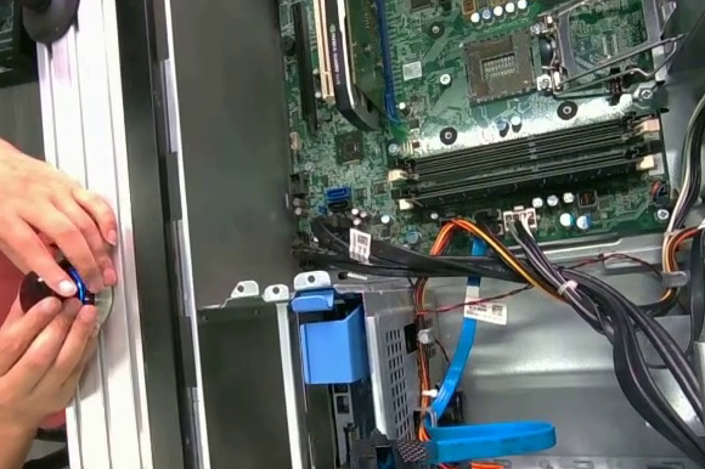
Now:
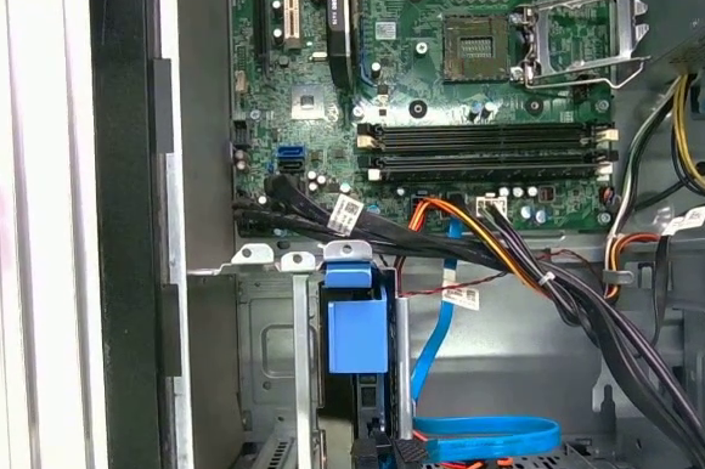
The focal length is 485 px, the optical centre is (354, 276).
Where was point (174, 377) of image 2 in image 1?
[192, 388]
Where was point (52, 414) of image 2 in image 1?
hidden
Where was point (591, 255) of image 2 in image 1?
[651, 257]
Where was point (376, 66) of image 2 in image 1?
[402, 105]
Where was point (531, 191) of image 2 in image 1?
[567, 197]
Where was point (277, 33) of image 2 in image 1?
[318, 95]
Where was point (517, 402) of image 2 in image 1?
[587, 420]
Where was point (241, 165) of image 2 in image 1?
[298, 211]
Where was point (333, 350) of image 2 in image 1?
[307, 364]
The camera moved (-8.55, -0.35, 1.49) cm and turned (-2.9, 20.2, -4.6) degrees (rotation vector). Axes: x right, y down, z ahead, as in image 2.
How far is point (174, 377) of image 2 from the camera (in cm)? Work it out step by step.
Same point in image 1: (192, 388)
Lens distortion: small
Corrected for the turn = (192, 388) rotated by (2.9, -20.2, 4.6) degrees = (-41, 360)
Parallax in x = -41 − 174 = -215 px
Pixels from centre = -41 − 354 = -395 px
Depth = (focal length × move right − pixels from centre × move ahead) / parallax = (485 × (-8.55) − (-395) × 1.49) / (-215) = (-4146.75 − (-588.55)) / (-215) = -3558.2 / (-215) = 16.5 cm
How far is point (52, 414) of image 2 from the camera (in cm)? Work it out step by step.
Same point in image 1: hidden, so can't triangulate
Depth by eye ≈ 34.1 cm
